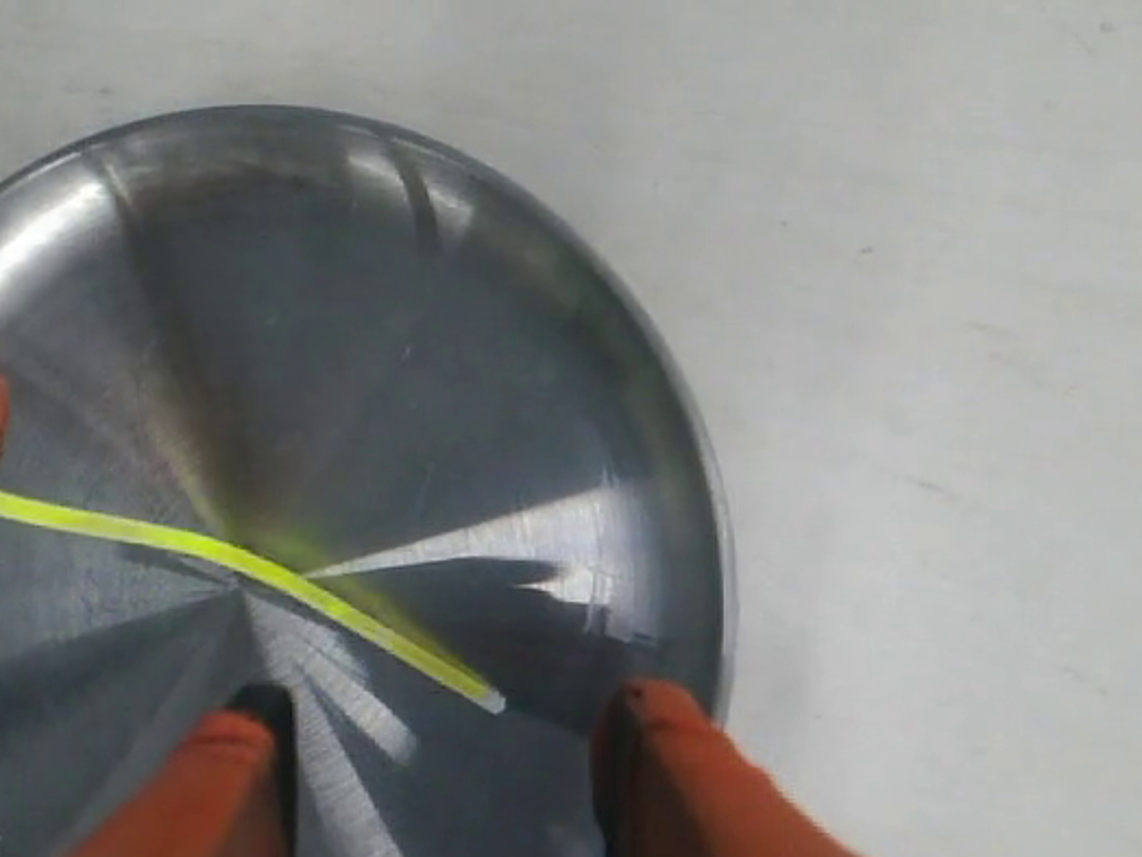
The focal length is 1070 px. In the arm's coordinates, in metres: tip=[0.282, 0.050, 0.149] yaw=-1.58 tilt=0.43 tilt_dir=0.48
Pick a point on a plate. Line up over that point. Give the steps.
Plate: at (639, 393)
Spot straight below the gripper: (574, 617)
Error right in the image: about 0.015 m
Error up in the image: about 0.057 m
Image right, in the arm's axes = (cos(yaw), sin(yaw)) = (cos(-1.58), sin(-1.58)) = (-0.009, -1.000)
Image up, in the arm's axes = (-sin(yaw), cos(yaw)) = (1.000, -0.009)
Move = error right * image right + error up * image up = 0.015 * (-0.009, -1.000) + 0.057 * (1.000, -0.009) = (0.057, -0.016) m
New position = tip + move = (0.282, 0.050) + (0.057, -0.016) = (0.339, 0.034) m
Distance to move = sqrt(0.057^2 + (-0.016)^2) = 0.059 m
Already lined up (within 0.02 m)? 0.059 >= 0.02, so no
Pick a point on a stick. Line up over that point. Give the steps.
Stick: at (203, 544)
Spot straight below the gripper: (574, 617)
Error right in the image: about -0.100 m
Error up in the image: about 0.016 m
Image right, in the arm's axes = (cos(yaw), sin(yaw)) = (cos(-1.58), sin(-1.58)) = (-0.009, -1.000)
Image up, in the arm's axes = (-sin(yaw), cos(yaw)) = (1.000, -0.009)
Move = error right * image right + error up * image up = -0.100 * (-0.009, -1.000) + 0.016 * (1.000, -0.009) = (0.017, 0.100) m
New position = tip + move = (0.282, 0.050) + (0.017, 0.100) = (0.299, 0.150) m
Distance to move = sqrt(0.017^2 + 0.100^2) = 0.101 m
Already lined up (within 0.02 m)? 0.101 >= 0.02, so no
